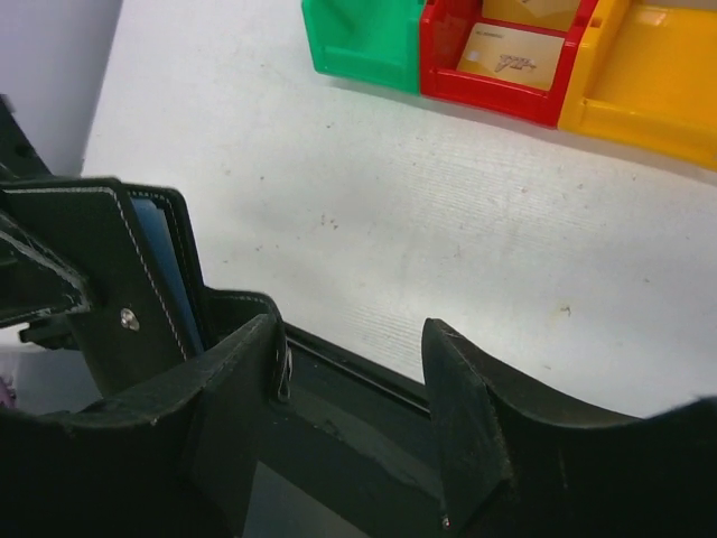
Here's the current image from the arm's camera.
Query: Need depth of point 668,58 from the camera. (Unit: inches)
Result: Estimated at 13.1 inches.
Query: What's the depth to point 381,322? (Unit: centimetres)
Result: Point 381,322 sits about 43.1 centimetres away.
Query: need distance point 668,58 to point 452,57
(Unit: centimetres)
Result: The distance is about 16.5 centimetres.
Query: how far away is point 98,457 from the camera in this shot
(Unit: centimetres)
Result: Depth: 4.9 centimetres.
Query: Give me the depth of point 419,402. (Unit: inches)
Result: Estimated at 16.2 inches.
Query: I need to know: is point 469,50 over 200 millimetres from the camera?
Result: Yes
